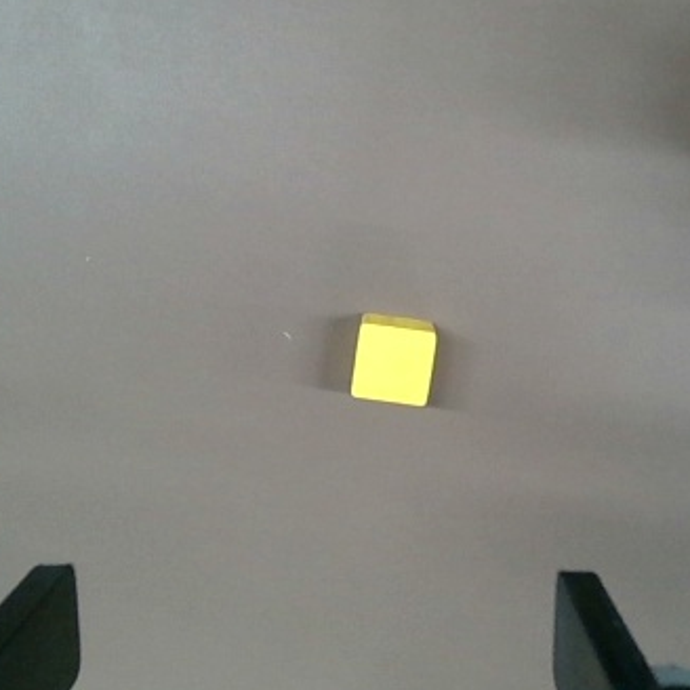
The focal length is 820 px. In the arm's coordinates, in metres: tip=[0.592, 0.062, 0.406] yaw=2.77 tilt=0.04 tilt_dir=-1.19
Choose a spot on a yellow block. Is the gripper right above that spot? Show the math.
Yellow block: pixel (398, 346)
Going straight down, the gripper lands at: (370, 339)
Gap right in the image ~ 0.018 m
Gap up in the image ~ -0.005 m
Image right, in the arm's axes = (cos(yaw), sin(yaw)) = (cos(2.77), sin(2.77)) = (-0.932, 0.363)
Image up, in the arm's axes = (-sin(yaw), cos(yaw)) = (-0.363, -0.932)
Move = gap right * image right + gap up * image up = 0.018 * (-0.932, 0.363) + (-0.005) * (-0.363, -0.932) = (-0.015, 0.011) m
New position = tip + move = (0.592, 0.062) + (-0.015, 0.011) = (0.577, 0.073) m
Length of the move = sqrt((-0.015)**2 + 0.011**2) = 0.019 m
Lined up (within 0.02 m)? 0.019 < 0.02, so yes
